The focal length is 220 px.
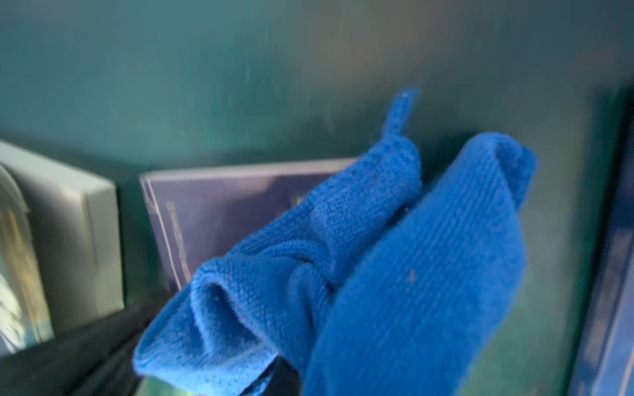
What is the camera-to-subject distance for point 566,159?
0.246ft

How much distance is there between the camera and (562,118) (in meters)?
0.07

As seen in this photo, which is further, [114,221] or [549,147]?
[114,221]

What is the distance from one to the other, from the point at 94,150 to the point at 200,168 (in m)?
0.07

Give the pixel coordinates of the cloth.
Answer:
(377, 256)

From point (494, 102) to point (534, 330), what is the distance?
0.09 m

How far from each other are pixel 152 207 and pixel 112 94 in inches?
2.24

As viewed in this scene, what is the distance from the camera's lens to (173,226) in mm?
119

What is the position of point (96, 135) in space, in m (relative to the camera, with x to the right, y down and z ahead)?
(-0.120, -0.030, 0.122)

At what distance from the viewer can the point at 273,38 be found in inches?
3.50

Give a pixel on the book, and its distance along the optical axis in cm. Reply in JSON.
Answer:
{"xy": [223, 205], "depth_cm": 10.8}

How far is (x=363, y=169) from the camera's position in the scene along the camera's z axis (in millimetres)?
75

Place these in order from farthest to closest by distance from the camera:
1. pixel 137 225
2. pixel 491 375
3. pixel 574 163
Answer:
pixel 137 225 → pixel 491 375 → pixel 574 163

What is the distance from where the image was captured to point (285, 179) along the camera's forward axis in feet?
0.32

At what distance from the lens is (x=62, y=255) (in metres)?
0.13

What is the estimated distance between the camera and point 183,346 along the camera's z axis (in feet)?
0.26

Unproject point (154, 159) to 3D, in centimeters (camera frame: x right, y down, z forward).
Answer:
(-8.4, -1.7, 11.6)

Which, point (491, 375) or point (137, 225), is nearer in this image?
point (491, 375)

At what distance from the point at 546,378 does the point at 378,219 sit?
0.10 metres
